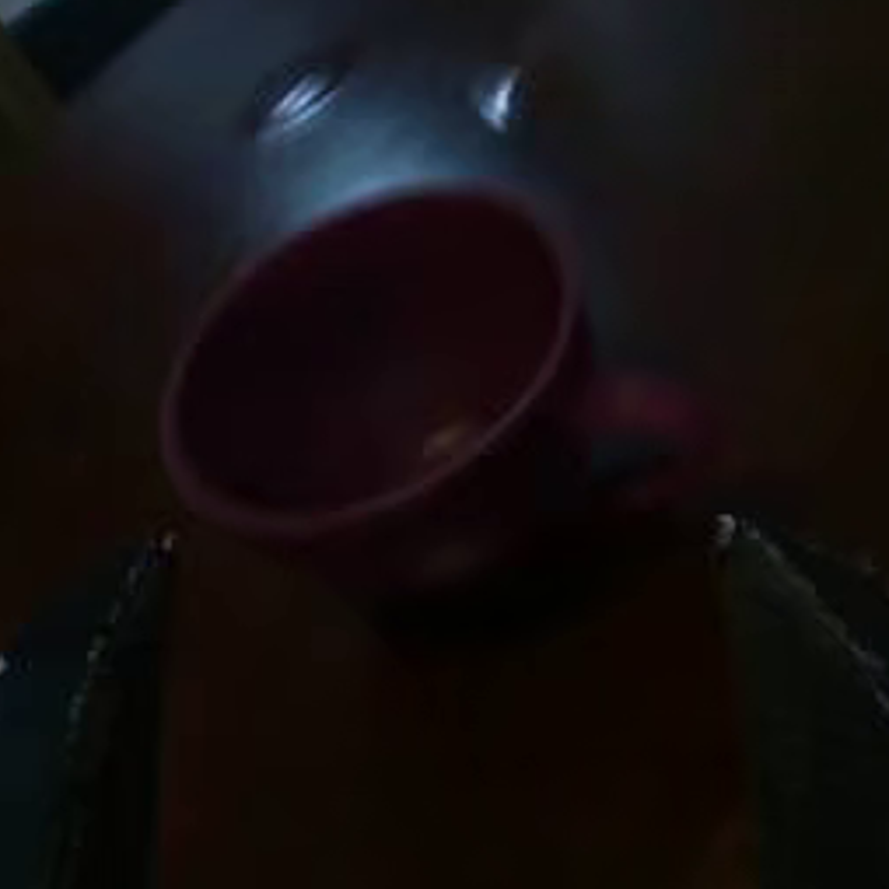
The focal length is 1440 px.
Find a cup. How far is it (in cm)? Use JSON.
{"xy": [393, 407], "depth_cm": 33.3}
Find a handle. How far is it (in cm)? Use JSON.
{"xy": [649, 435], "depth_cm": 27.5}
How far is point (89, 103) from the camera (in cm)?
54.5
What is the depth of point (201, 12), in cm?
55.1
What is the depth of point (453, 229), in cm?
30.7
